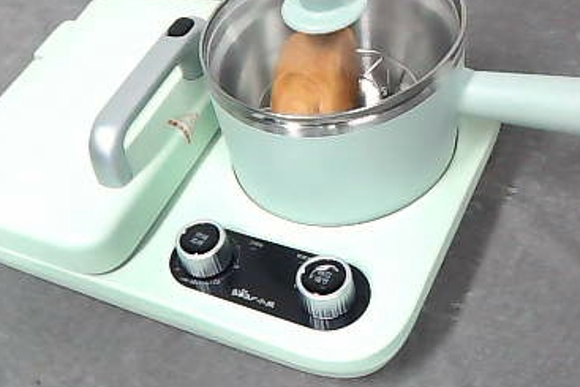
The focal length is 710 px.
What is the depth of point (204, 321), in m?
0.440
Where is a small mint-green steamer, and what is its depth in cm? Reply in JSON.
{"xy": [338, 169], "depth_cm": 41.4}
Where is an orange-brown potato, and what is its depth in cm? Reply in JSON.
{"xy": [318, 63], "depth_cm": 42.0}
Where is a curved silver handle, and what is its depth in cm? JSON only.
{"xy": [177, 48], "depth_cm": 47.8}
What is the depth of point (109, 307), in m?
0.527
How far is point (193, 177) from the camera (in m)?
0.506
